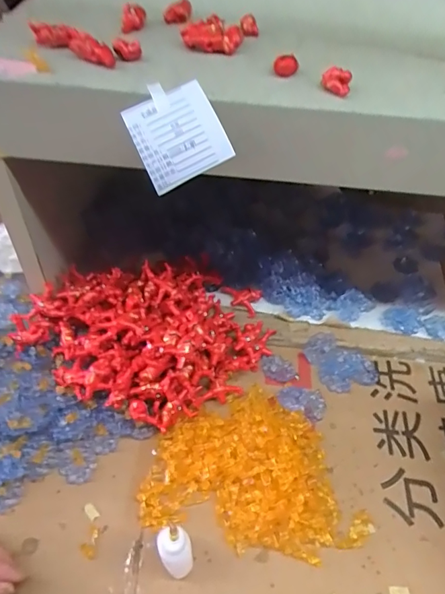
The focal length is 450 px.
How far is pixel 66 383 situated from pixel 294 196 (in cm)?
41.7

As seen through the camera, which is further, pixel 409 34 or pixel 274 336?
pixel 274 336

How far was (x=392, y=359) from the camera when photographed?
512 mm

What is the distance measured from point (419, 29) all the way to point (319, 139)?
0.644 ft

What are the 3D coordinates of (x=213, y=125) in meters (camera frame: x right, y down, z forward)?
(-0.006, -0.114, 0.302)

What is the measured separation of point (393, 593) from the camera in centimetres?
36.5

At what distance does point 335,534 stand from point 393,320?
23.6 centimetres

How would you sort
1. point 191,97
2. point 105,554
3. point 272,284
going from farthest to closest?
point 272,284 → point 105,554 → point 191,97

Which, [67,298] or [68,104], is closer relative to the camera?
[68,104]

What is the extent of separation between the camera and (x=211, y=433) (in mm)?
425

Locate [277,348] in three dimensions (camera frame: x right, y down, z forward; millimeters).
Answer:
(61, 58, 508)

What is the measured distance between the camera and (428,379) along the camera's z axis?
49.9 cm

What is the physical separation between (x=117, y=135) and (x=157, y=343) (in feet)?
0.648

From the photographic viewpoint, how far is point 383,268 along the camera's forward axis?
57.7 centimetres

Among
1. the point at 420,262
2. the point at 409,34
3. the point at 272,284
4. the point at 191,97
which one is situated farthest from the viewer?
the point at 420,262

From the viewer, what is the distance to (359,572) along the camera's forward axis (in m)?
0.372

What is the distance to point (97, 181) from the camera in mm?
527

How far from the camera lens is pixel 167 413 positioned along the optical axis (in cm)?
42.5

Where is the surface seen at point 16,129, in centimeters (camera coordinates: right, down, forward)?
(-15.1, -12.3, 33.3)

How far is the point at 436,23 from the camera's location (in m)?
0.418

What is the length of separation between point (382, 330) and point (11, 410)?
15.48 inches

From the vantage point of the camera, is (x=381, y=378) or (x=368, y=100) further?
(x=381, y=378)

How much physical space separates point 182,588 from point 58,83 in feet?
1.271
